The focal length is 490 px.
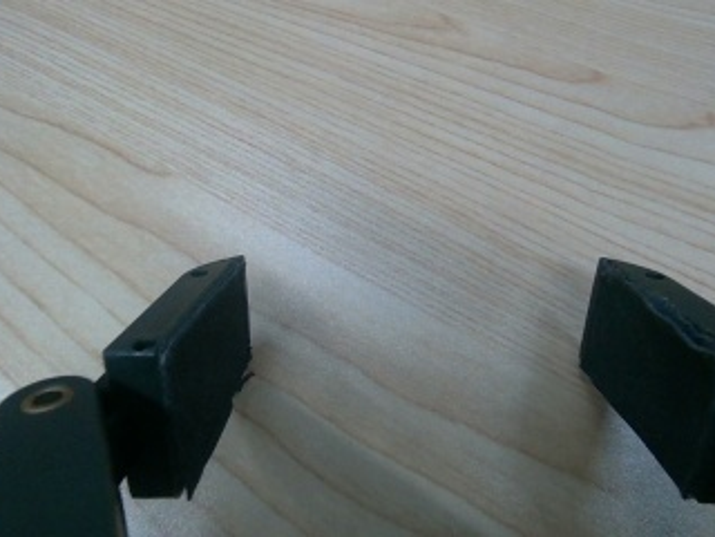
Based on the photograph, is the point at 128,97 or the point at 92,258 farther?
the point at 128,97

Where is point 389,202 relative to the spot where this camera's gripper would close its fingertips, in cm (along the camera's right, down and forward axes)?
(-0.3, -2.3, 1.2)

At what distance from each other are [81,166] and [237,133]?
0.142 feet

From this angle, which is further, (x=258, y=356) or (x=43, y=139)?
(x=43, y=139)

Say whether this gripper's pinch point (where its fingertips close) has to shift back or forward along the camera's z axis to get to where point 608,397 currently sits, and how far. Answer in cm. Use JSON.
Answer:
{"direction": "back", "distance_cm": 2.5}

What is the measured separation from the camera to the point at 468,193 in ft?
0.410

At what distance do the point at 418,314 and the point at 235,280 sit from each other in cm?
4.4

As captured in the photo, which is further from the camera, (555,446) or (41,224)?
(41,224)

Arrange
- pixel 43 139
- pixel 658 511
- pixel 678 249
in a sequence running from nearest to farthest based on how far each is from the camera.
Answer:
pixel 658 511
pixel 678 249
pixel 43 139

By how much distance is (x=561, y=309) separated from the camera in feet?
0.359

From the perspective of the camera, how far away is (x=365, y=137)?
13.5 centimetres

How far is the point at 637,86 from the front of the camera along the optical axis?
0.464 ft

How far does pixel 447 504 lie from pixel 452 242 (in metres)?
0.058

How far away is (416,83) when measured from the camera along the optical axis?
0.474 feet

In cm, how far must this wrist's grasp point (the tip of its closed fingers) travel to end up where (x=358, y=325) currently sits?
1.3

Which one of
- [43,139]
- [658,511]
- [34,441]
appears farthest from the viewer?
[43,139]

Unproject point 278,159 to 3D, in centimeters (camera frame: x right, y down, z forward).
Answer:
(-2.1, -2.9, 13.2)

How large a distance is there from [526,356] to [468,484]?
0.029 m

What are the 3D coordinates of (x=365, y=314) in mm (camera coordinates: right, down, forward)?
(2, 10, 110)

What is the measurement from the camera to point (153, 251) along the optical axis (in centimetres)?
12.0

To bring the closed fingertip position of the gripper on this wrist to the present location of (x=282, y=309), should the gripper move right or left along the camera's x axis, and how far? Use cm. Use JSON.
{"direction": "left", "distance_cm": 2.8}

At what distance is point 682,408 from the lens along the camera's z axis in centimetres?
6.8

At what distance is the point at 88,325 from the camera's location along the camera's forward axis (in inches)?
4.39

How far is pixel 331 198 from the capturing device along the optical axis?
0.413 feet

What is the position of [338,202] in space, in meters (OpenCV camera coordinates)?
(-0.005, -0.017, 0.125)

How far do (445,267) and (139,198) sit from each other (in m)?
0.081

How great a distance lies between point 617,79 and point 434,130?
2.35 inches
